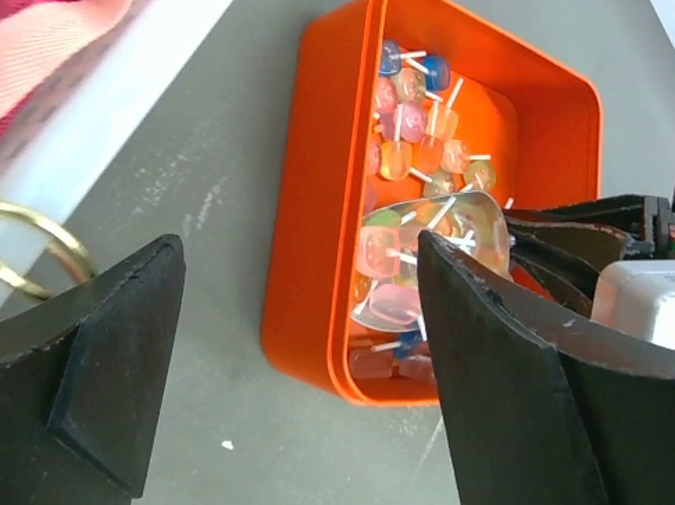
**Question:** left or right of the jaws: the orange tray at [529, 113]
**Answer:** right

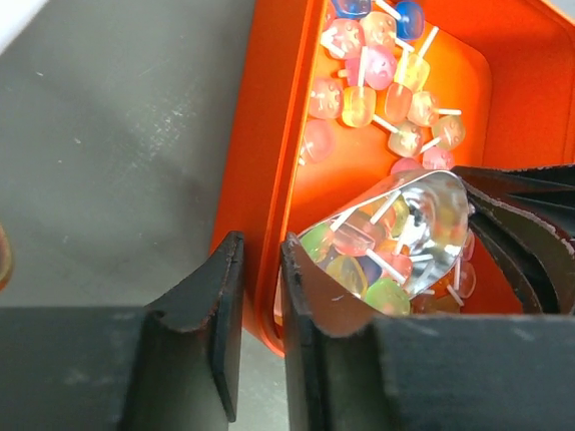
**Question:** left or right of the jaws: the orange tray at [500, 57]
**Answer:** right

